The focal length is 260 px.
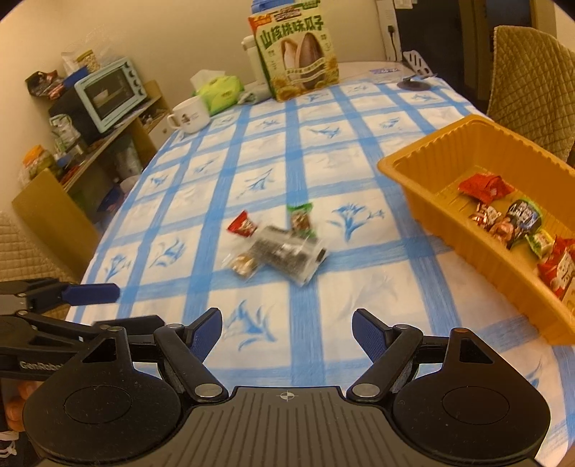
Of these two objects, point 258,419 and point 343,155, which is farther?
point 343,155

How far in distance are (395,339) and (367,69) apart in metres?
0.857

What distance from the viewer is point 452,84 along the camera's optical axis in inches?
31.82

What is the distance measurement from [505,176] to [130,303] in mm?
522

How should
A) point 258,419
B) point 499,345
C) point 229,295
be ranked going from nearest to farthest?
point 258,419, point 499,345, point 229,295

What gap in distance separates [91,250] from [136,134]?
2.044 feet

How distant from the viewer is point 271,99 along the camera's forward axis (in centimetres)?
64.6

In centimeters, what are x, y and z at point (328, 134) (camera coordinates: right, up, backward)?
(7.3, 19.7, -43.3)

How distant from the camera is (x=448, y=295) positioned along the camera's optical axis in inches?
8.08

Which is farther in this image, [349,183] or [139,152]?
[139,152]

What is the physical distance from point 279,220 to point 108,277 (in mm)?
283

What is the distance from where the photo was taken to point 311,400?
0.054m

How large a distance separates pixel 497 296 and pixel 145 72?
1.677 metres

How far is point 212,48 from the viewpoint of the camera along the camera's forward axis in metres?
1.045

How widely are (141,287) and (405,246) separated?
1.056 feet

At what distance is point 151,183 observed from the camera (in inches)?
20.24

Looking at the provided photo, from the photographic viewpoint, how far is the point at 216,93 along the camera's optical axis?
66.4 centimetres

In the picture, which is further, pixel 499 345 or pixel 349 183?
pixel 349 183

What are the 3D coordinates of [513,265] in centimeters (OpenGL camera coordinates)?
(15.7, -1.2, -13.7)

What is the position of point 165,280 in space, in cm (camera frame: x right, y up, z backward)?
(-15.1, -3.9, -31.2)

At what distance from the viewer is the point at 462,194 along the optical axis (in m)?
0.270

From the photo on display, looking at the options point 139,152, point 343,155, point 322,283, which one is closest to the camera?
point 322,283

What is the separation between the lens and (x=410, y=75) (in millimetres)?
584
